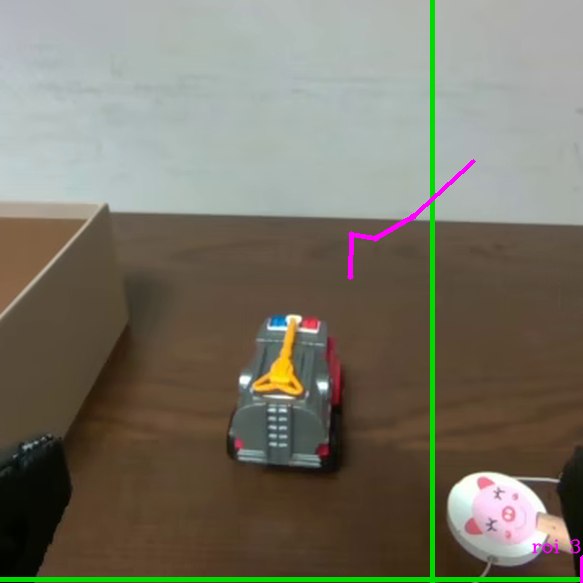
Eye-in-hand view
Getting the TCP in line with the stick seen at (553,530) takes 12.1 cm right and 14.6 cm down.
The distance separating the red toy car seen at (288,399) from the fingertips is 18.2 cm.
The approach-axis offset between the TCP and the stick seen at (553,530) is 11.6 cm.
